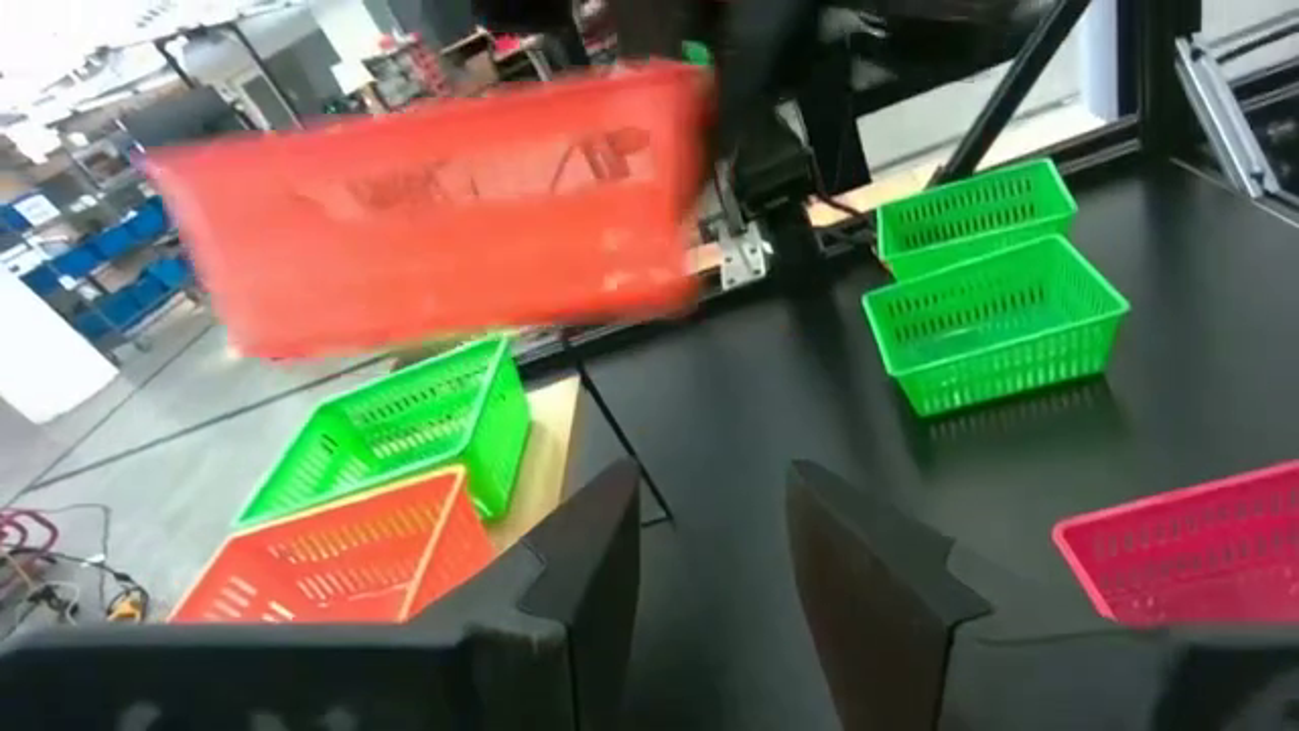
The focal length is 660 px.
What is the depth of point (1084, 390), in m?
0.452
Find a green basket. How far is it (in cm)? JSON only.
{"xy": [985, 325], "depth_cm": 54.0}
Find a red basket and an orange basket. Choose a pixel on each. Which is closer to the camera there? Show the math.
Red basket: at (1184, 557), depth ≈ 32.4 cm
Orange basket: at (461, 214), depth ≈ 16.5 cm
Depths: 16.5 < 32.4
Closer: orange basket
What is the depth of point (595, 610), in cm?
6.6
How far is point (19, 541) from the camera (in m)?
3.018
